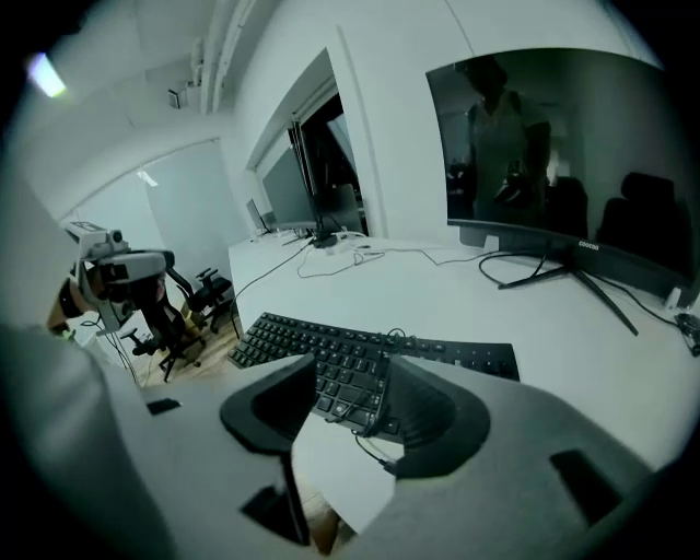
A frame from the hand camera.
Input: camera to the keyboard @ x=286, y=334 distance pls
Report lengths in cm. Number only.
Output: 26.6
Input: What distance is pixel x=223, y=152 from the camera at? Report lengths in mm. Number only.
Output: 1656
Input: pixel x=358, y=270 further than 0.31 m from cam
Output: yes
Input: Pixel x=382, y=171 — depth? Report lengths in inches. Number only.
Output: 24.5
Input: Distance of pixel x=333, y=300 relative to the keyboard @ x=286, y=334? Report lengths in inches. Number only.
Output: 5.7
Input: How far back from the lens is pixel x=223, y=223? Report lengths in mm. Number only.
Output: 1998
